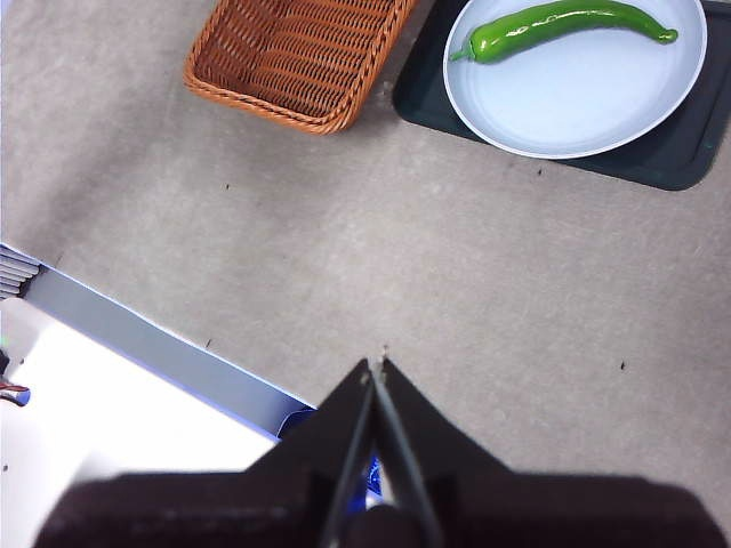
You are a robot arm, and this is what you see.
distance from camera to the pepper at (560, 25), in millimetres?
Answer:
424 millimetres
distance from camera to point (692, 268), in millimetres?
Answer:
370 millimetres
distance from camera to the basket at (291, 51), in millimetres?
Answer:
518 millimetres
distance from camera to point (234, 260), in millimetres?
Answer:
488 millimetres
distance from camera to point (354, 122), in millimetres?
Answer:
489 millimetres
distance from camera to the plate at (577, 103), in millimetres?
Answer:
422 millimetres
